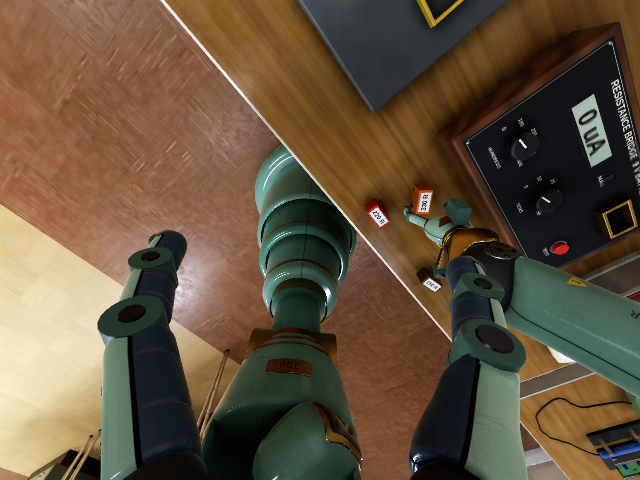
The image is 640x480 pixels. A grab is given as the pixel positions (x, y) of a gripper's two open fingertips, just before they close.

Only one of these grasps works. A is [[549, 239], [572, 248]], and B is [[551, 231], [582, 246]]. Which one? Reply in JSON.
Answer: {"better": "A", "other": "slips"}

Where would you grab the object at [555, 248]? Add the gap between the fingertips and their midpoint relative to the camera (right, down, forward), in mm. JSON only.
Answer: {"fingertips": [[546, 256], [570, 236]], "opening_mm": 42, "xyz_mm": [365, 10, 410]}

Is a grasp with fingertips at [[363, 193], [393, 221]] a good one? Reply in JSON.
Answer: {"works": true}

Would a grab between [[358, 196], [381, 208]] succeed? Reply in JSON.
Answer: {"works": false, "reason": "finger_hits_object"}

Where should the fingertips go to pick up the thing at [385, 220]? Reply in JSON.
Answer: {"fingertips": [[365, 218], [387, 202]]}

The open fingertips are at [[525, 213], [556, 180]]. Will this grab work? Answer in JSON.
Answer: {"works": true}

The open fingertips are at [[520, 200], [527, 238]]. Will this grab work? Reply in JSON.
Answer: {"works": false, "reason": "slips"}

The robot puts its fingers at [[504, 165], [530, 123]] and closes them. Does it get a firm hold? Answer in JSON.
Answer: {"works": true}

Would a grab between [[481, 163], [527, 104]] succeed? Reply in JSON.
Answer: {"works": false, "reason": "slips"}

